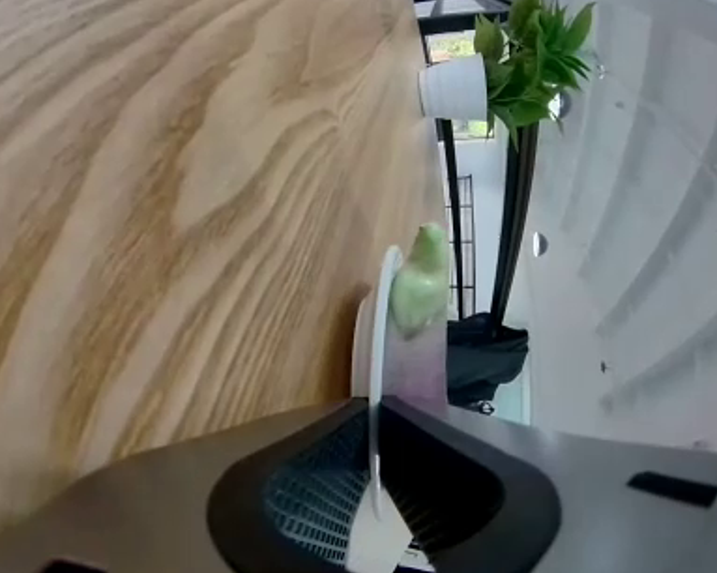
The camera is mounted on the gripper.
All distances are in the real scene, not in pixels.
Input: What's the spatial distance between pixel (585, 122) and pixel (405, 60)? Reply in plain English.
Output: Best guess: 5433 mm.
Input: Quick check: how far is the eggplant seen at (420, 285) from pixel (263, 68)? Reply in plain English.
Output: It comes to 101 mm.
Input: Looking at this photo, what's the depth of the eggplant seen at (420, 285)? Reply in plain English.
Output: Roughly 121 mm from the viewpoint.
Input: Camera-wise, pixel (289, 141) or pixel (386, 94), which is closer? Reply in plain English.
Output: Pixel (289, 141) is closest.
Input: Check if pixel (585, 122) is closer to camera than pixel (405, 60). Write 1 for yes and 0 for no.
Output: 0
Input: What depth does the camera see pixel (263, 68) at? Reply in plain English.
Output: Somewhere near 71 mm.
